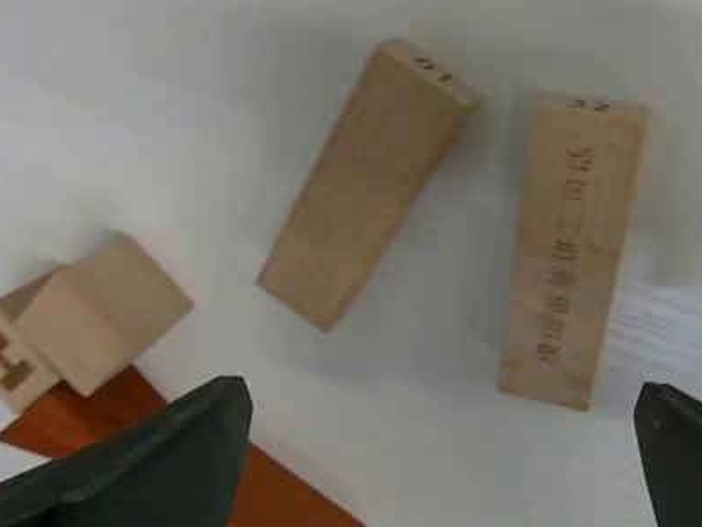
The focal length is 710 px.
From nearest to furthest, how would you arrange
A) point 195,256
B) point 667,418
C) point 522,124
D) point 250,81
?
1. point 667,418
2. point 522,124
3. point 250,81
4. point 195,256

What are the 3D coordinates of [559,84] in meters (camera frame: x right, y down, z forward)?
(0.046, -0.040, 0.153)

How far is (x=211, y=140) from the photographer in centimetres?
19.7

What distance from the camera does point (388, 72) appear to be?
0.16 metres

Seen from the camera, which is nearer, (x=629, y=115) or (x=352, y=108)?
(x=629, y=115)

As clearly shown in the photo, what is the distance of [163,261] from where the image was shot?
22.1cm

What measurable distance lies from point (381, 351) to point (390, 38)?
8.5cm

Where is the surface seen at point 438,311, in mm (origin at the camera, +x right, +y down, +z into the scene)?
(24, 13, 189)

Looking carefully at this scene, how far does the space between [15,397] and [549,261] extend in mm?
167

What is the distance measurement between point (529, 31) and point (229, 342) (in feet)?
0.42

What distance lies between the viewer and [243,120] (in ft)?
0.62

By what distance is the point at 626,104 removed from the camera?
14.8 cm

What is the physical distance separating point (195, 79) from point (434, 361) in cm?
9.8

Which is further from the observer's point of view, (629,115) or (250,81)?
(250,81)

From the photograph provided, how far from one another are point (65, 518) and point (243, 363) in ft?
0.47

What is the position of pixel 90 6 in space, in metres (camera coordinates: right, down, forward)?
(-0.067, -0.067, 0.196)

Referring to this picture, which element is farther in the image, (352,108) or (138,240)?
(138,240)

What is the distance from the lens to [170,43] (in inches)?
7.49

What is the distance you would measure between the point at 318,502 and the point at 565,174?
0.14m

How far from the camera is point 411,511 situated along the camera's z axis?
22.2 centimetres

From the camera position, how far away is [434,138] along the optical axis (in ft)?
0.52

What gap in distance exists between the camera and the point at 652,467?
0.13m

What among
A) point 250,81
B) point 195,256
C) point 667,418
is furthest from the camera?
point 195,256
